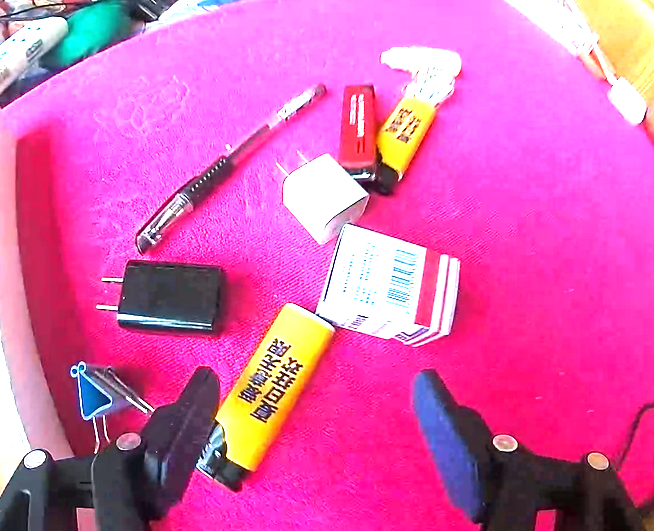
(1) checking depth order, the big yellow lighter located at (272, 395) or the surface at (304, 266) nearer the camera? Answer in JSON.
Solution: {"answer": "big yellow lighter located at (272, 395)"}
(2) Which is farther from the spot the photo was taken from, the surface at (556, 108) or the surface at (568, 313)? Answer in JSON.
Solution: {"answer": "surface at (556, 108)"}
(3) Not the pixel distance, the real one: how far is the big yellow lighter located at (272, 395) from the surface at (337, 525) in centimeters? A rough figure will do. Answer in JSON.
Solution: {"answer_cm": 7}
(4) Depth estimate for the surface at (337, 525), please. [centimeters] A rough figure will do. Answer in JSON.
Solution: {"answer_cm": 12}
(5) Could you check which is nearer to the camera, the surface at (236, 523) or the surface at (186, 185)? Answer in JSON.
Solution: {"answer": "surface at (236, 523)"}
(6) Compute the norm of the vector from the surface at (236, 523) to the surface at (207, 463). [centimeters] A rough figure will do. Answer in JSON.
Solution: {"answer_cm": 3}
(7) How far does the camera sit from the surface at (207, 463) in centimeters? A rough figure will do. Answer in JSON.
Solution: {"answer_cm": 11}
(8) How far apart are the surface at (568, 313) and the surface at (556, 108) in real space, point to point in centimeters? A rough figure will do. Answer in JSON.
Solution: {"answer_cm": 21}
